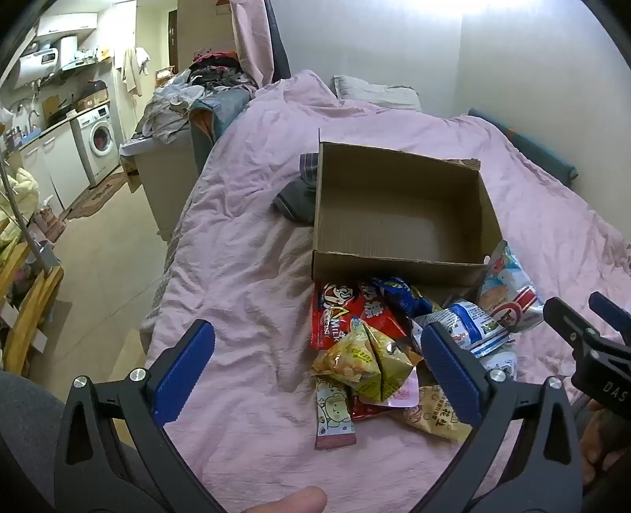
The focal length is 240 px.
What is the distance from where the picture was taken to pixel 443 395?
191mm

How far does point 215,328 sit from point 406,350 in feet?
0.71

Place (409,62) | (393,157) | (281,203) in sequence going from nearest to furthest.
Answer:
1. (393,157)
2. (281,203)
3. (409,62)

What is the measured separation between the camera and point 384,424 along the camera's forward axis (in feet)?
0.63

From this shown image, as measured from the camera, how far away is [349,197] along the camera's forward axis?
1.368ft

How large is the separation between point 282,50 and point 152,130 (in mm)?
840

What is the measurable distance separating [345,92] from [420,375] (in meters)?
1.62

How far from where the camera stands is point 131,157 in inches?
26.47

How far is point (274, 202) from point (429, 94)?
1781mm

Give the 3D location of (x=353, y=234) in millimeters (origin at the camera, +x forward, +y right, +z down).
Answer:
(382, 58, -29)

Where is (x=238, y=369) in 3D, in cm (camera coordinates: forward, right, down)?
(23.6, -8.7, 12.8)

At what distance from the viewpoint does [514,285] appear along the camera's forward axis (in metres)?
0.21

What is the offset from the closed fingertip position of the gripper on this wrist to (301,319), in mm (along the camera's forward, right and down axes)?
(154, -18, 44)

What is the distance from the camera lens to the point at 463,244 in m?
0.39

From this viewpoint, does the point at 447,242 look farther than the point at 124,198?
No

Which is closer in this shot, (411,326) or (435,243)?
(411,326)

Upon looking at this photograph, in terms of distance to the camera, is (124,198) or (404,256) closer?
(404,256)

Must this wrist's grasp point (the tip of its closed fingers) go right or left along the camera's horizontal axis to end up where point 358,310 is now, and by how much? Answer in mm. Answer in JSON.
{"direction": "right", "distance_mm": 46}

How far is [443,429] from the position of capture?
0.16m

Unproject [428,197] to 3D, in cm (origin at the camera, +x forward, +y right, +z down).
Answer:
(42.2, 21.2, -10.6)

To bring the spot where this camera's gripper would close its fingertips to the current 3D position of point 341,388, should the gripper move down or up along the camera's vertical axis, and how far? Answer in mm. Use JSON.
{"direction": "down", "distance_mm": 96}

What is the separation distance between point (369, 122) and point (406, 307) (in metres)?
0.93

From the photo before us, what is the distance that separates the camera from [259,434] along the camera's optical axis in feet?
0.59

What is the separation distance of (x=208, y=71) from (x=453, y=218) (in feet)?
3.31

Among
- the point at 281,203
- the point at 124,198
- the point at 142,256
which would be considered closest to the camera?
the point at 281,203

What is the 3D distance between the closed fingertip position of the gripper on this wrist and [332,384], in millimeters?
126

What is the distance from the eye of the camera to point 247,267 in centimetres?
34.3
